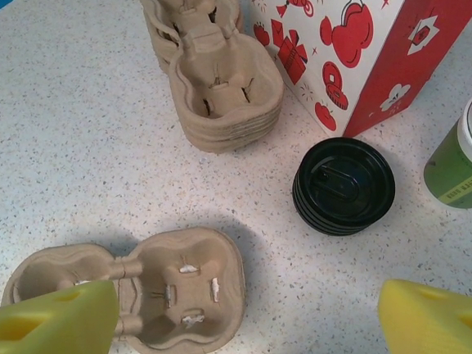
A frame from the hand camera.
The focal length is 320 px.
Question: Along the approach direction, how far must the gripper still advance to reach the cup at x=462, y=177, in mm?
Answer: 180 mm

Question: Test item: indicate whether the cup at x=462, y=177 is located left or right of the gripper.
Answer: right

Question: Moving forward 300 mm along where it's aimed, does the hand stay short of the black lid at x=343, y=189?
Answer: nope

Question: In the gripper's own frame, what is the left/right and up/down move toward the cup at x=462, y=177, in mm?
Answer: right by 189 mm; down by 50 mm

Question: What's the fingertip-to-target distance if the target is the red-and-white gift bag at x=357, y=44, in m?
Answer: 0.24 m

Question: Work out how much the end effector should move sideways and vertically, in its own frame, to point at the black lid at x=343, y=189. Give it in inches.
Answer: right by 4 in; down by 3 in

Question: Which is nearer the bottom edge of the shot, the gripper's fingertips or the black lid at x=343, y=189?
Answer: the gripper's fingertips

